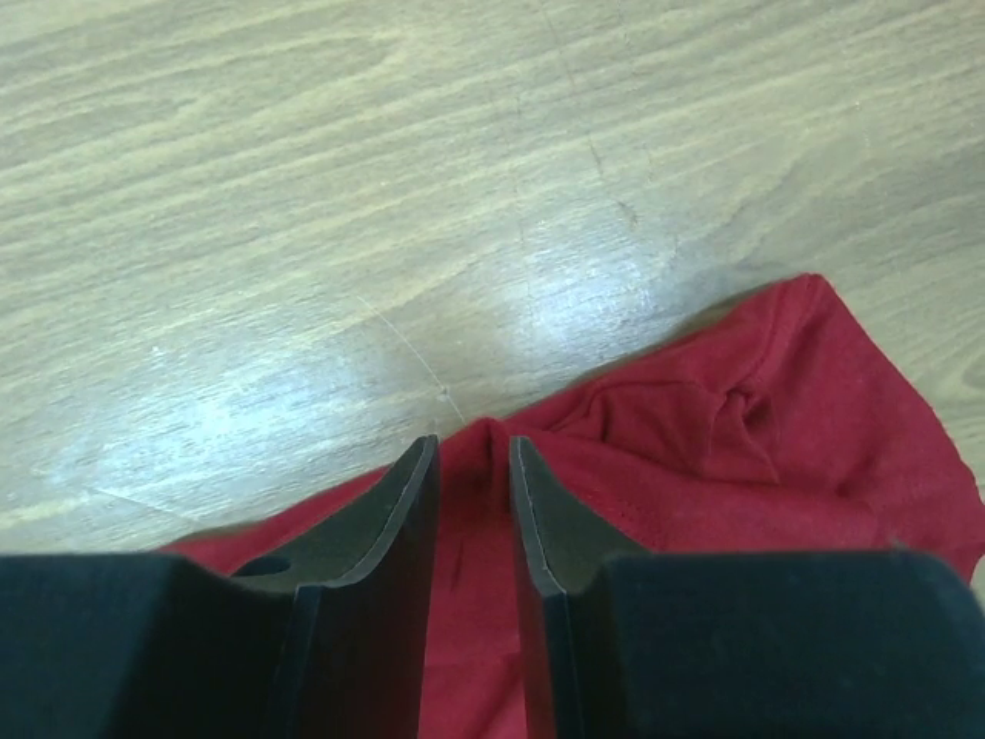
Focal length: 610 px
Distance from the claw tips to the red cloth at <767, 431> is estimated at 0.10 metres.
